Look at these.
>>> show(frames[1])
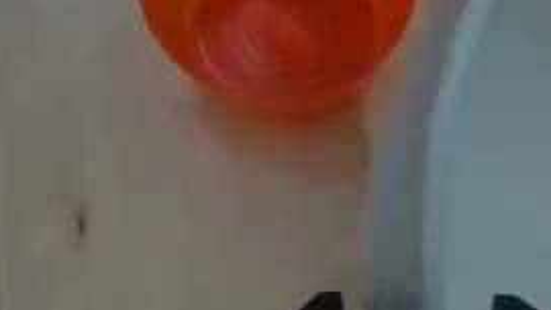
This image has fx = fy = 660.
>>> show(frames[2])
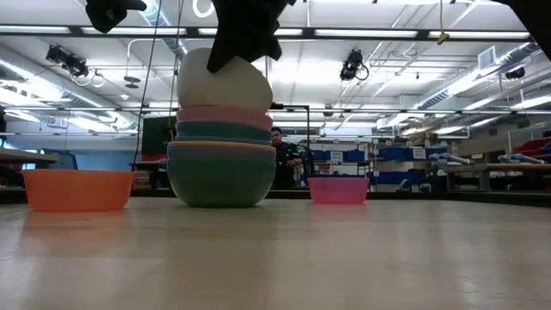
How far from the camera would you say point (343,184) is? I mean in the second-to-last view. Approximately 30.4 centimeters
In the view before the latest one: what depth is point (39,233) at Approximately 30.8 centimeters
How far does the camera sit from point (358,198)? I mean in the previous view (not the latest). Approximately 30.1 centimeters
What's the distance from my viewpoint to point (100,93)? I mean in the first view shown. Approximately 33.0 centimeters
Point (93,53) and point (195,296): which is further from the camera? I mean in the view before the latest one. Point (93,53)
